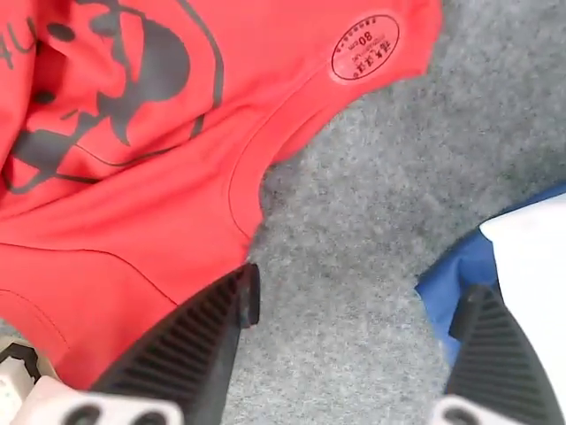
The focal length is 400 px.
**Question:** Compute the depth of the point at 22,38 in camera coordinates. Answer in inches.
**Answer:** 7.4in

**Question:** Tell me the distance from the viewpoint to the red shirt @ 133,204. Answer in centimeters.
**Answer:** 22.1cm

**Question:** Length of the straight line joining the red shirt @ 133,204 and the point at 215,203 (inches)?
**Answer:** 1.7in

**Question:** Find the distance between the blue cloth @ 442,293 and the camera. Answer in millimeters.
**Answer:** 227mm

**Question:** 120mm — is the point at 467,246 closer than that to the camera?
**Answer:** no

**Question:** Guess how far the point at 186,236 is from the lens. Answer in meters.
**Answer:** 0.230m

